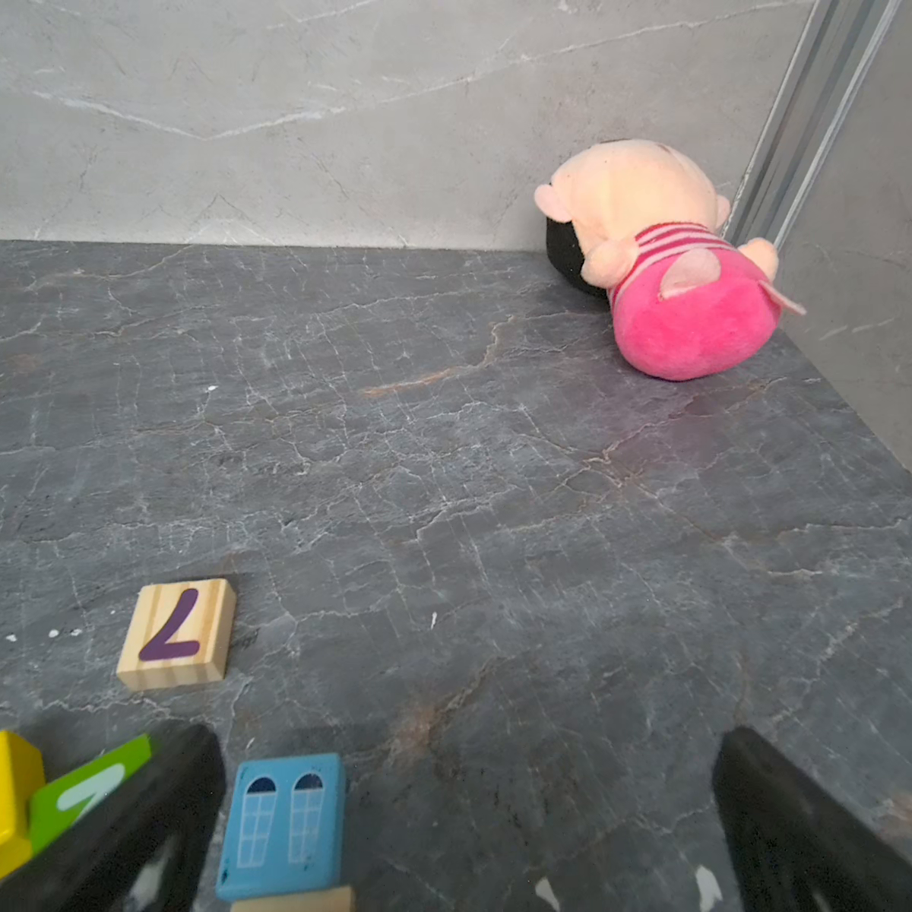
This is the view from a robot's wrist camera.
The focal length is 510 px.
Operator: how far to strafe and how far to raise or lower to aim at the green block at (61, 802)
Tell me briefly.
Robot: 11.5 cm left and 5.4 cm down should do it.
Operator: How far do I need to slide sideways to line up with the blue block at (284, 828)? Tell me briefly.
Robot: 5.2 cm left, approximately.
